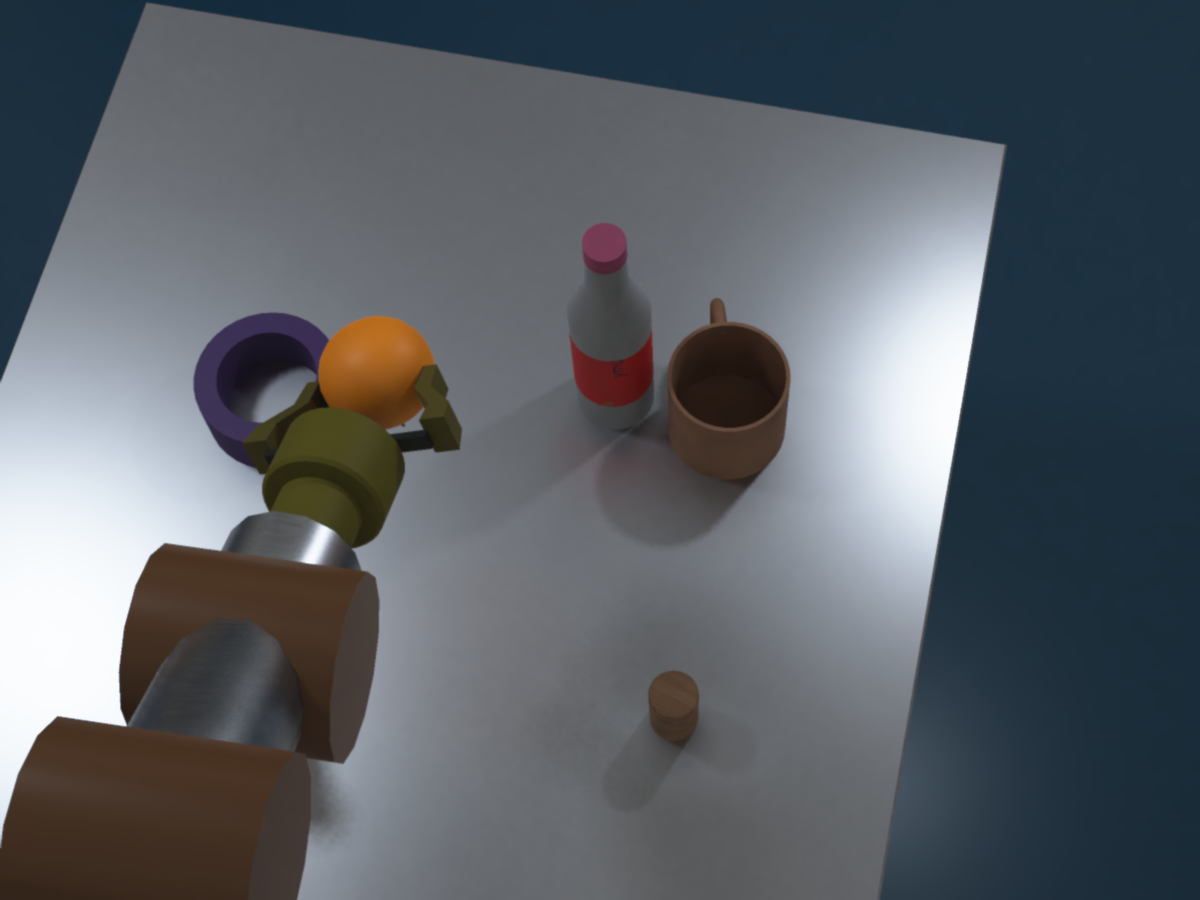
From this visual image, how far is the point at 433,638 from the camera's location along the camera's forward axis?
148.8cm

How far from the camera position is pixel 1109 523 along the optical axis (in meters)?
2.337

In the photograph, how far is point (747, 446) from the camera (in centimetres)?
148.2

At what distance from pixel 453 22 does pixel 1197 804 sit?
134.8 centimetres

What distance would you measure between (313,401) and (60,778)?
0.409 m

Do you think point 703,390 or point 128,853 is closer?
point 128,853

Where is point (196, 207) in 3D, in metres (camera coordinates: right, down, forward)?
(-0.328, -0.197, 1.650)

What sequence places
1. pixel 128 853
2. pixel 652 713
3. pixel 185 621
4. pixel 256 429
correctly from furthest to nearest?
1. pixel 652 713
2. pixel 256 429
3. pixel 185 621
4. pixel 128 853

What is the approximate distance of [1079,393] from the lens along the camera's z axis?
240.7cm

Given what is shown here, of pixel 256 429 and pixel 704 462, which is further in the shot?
pixel 704 462

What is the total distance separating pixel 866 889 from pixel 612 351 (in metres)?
0.413

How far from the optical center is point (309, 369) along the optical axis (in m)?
1.585

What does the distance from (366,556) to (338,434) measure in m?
0.349

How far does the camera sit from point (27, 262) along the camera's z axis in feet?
8.328

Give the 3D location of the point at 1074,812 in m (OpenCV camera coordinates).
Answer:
(0.514, 0.393, 2.199)

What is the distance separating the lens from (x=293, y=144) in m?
1.672

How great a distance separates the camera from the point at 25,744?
4.812ft
